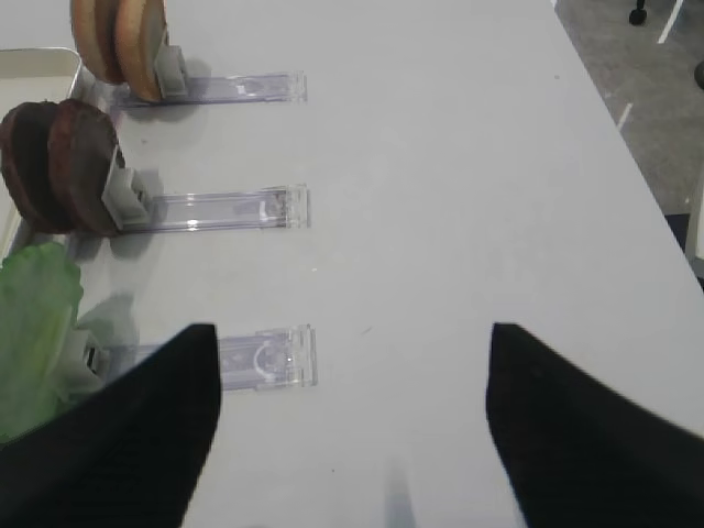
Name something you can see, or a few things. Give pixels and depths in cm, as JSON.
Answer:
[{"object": "lettuce", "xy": [33, 331], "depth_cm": 27.9}]

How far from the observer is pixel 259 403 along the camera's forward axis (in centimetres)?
32.5

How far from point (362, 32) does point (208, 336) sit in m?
0.511

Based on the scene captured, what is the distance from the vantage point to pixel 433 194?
16.80 inches

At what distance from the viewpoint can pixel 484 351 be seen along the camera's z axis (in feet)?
1.138

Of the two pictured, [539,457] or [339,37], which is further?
[339,37]

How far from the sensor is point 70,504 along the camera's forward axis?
61mm

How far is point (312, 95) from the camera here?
498 millimetres

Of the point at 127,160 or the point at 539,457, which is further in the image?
the point at 127,160

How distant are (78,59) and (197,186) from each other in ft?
0.621

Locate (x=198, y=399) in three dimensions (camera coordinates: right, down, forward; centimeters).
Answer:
(-3.1, 3.0, 10.6)

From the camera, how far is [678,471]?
0.063m

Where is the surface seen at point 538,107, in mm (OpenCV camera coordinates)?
(166, -126, 488)

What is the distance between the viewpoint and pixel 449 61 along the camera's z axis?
0.530m

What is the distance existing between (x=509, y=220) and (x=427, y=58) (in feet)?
0.692

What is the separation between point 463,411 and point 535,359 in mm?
240

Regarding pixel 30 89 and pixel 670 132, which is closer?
pixel 30 89

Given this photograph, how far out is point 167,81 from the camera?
1.562ft
